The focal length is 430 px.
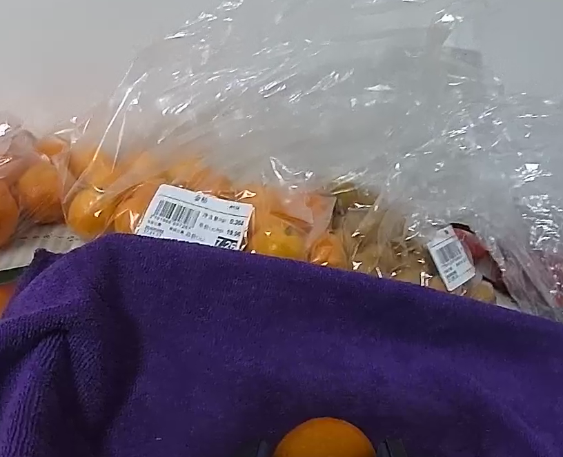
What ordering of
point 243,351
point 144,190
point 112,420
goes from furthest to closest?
point 144,190, point 243,351, point 112,420

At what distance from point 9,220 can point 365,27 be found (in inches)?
9.31

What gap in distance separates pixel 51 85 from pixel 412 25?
0.24 m

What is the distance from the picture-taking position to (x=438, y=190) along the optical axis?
0.28 m

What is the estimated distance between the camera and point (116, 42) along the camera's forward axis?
0.857 ft

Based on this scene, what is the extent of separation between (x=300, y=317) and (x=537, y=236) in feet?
0.69

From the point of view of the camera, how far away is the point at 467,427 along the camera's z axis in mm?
171

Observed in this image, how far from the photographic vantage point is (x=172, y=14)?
26.1cm

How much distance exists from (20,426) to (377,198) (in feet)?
0.76

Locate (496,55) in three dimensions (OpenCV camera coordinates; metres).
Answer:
(0.182, -0.169, 0.328)

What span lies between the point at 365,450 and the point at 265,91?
0.23 metres

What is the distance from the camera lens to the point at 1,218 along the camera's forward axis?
0.20 m

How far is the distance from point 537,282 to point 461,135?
12.0cm

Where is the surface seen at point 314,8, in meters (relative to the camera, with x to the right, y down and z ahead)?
(0.017, -0.139, 0.239)

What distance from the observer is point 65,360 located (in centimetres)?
12.2

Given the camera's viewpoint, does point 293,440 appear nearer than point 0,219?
Yes

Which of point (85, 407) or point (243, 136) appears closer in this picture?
point (85, 407)

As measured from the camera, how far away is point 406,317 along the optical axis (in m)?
0.20

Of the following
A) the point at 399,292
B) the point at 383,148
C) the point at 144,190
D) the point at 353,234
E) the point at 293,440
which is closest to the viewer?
the point at 293,440

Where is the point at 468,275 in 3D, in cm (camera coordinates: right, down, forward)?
(12.0, 2.6, 25.4)

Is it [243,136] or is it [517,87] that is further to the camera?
[517,87]

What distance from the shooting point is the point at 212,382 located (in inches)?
6.39

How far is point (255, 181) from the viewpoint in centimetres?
24.7
